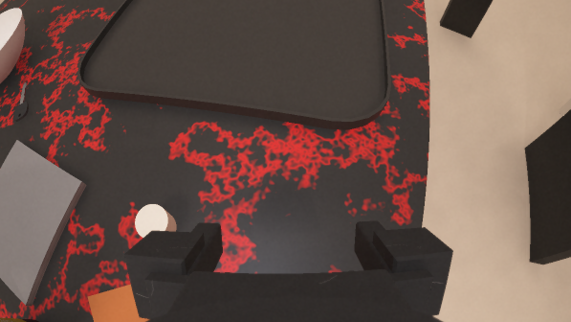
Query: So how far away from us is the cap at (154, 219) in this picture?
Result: Roughly 16.1 centimetres.
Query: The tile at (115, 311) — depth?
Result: The tile at (115, 311) sits about 14.7 centimetres away.
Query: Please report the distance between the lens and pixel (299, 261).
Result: About 17.0 centimetres from the camera.
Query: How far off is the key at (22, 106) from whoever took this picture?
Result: Maybe 21.3 centimetres.
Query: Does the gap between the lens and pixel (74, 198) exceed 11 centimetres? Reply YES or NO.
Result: YES.
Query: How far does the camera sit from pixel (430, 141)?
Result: It's roughly 128.8 centimetres from the lens.
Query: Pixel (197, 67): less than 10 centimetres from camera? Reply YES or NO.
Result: NO.
